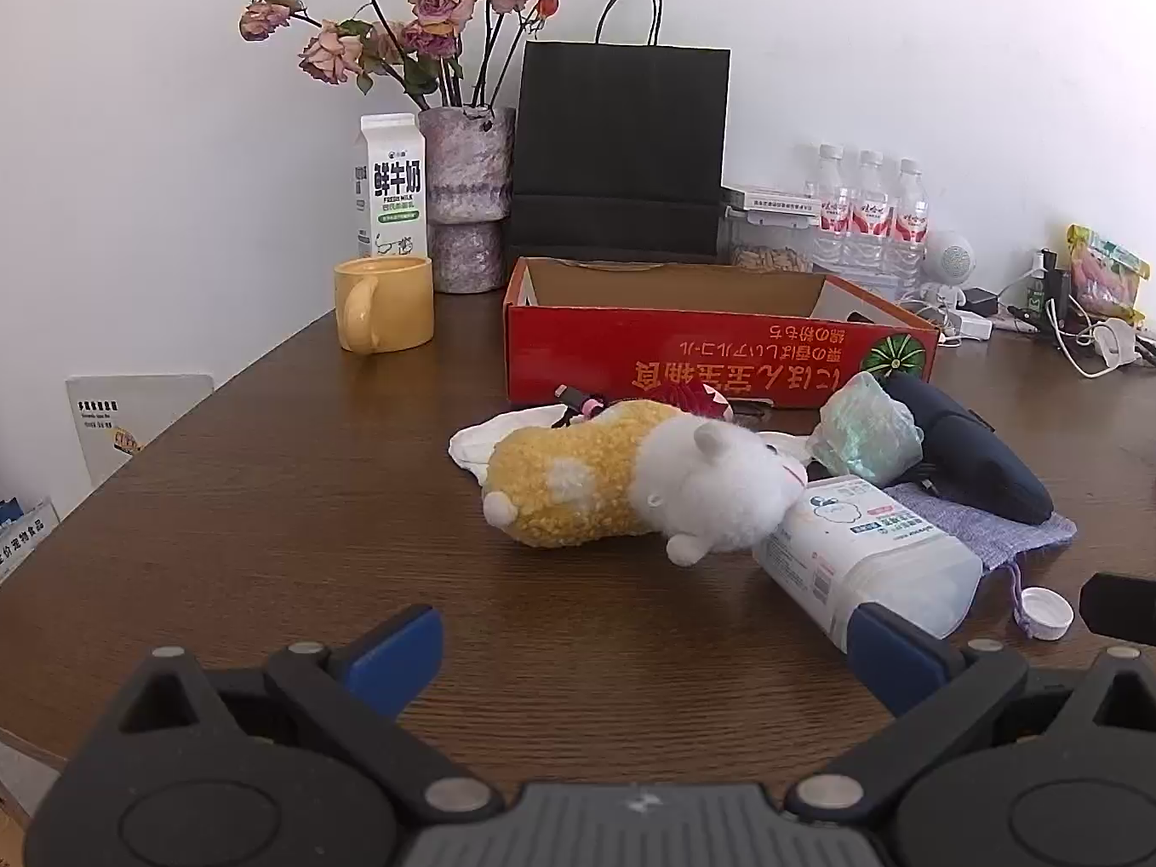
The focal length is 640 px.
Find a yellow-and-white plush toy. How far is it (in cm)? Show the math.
Location: (647, 465)
Endpoints: (489, 460), (795, 500)
Size in pixels = √((795 - 489)² + (500 - 460)²) = 309 px
Actual size ≈ 13.0 cm
Distance = focal length · actual size / size in pixels = 640 · 13.0 / 309 = 26.9 cm
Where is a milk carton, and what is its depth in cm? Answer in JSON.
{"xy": [392, 188], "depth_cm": 65.2}
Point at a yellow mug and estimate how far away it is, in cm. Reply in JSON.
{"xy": [382, 296], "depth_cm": 51.8}
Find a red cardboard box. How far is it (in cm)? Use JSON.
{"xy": [618, 330], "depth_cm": 41.9}
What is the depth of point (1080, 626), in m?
0.249
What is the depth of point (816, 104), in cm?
77.9
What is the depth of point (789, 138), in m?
0.801
